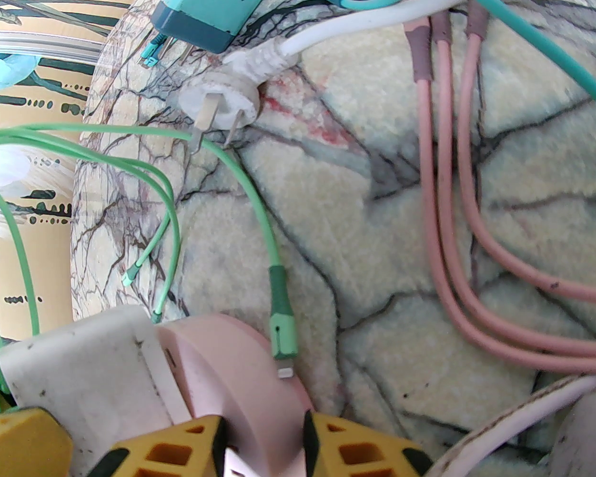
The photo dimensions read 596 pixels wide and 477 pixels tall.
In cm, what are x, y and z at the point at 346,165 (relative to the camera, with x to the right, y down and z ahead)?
(1.5, -2.3, 9.7)

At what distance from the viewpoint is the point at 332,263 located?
10.1 cm

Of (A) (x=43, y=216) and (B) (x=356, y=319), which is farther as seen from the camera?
(A) (x=43, y=216)

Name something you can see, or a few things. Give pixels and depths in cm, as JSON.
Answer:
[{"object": "counter", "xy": [398, 234], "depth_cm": 8.6}, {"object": "dark collar", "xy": [279, 291], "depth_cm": 10.6}, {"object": "loose white two-pin plug", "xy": [219, 103], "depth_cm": 10.8}, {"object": "pink socket", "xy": [240, 358], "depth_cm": 9.6}, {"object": "teal charger", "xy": [203, 15], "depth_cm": 11.4}]

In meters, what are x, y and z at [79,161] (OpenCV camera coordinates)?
(-0.326, -0.119, 0.387)

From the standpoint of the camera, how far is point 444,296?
7.4 centimetres

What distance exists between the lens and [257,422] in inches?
3.25

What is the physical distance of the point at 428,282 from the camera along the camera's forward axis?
0.080m

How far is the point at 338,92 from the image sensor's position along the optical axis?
0.098 metres

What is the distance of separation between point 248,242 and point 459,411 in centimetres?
9.8

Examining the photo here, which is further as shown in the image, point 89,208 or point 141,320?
point 89,208

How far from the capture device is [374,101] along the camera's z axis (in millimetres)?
90

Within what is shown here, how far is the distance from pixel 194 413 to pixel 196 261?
0.250 ft

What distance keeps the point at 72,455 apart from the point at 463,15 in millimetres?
179

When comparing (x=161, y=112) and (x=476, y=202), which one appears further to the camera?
(x=161, y=112)

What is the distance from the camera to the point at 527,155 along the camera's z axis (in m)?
0.061

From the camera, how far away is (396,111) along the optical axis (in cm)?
8.5

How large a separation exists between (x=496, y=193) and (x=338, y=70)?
65 millimetres
